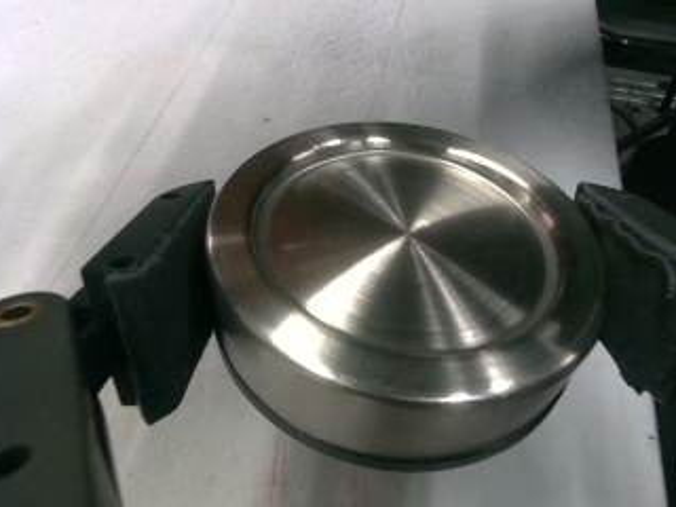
Query: the depth at the lid at (404,286)?
Result: 3.1 inches
Query: the depth at the point at (47,229)?
Result: 7.0 inches
Query: the depth at the point at (474,220)?
Result: 3.5 inches
Query: the depth at the point at (7,136)?
Result: 8.1 inches
Query: the depth at the point at (151,184)?
Result: 7.4 inches
Query: the depth at the point at (55,324)?
Result: 2.7 inches
Query: Tell me the distance from the viewpoint to the point at (87,197).
Result: 7.3 inches
Query: How far does the camera sit from the point at (258,53)?
Result: 9.1 inches
